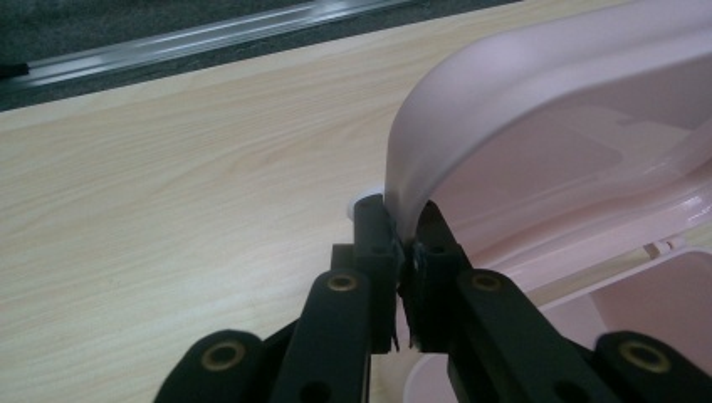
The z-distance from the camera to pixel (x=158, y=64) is 108.7 cm.
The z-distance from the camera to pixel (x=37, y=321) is 28.4 cm.
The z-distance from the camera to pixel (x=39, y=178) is 31.4 cm.
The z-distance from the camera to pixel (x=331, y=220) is 33.1 cm.
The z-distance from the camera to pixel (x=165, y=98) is 34.6 cm.
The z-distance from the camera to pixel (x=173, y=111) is 34.3 cm.
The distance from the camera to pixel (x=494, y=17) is 41.0 cm.
